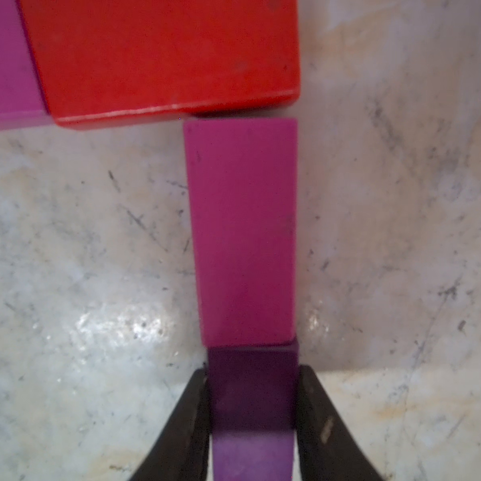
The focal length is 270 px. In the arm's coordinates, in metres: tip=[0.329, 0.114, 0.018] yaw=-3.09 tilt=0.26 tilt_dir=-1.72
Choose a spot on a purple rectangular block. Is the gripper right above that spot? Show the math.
Purple rectangular block: at (252, 400)
Spot straight below the gripper: (250, 391)
Error right in the picture: about 0.000 m
Error up in the picture: about 0.002 m
Picture right, in the arm's axes = (cos(yaw), sin(yaw)) = (cos(-3.09), sin(-3.09)) = (-0.999, -0.052)
Picture up, in the arm's axes = (-sin(yaw), cos(yaw)) = (0.052, -0.999)
Move = error right * picture right + error up * picture up = 0.000 * (-0.999, -0.052) + 0.002 * (0.052, -0.999) = (0.000, -0.002) m
Target = tip + move = (0.329, 0.114) + (0.000, -0.002) = (0.329, 0.112) m
Distance to move = sqrt(0.000^2 + (-0.002)^2) = 0.002 m
Lined up (within 0.02 m)? 0.002 < 0.02, so yes
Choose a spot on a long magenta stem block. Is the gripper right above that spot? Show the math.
Long magenta stem block: at (242, 233)
Spot straight below the gripper: (250, 391)
Error right in the picture: about -0.003 m
Error up in the picture: about 0.054 m
Picture right, in the arm's axes = (cos(yaw), sin(yaw)) = (cos(-3.09), sin(-3.09)) = (-0.999, -0.052)
Picture up, in the arm's axes = (-sin(yaw), cos(yaw)) = (0.052, -0.999)
Move = error right * picture right + error up * picture up = -0.003 * (-0.999, -0.052) + 0.054 * (0.052, -0.999) = (0.006, -0.054) m
Target = tip + move = (0.329, 0.114) + (0.006, -0.054) = (0.335, 0.060) m
Distance to move = sqrt(0.006^2 + (-0.054)^2) = 0.054 m
Lined up (within 0.02 m)? 0.054 >= 0.02, so no
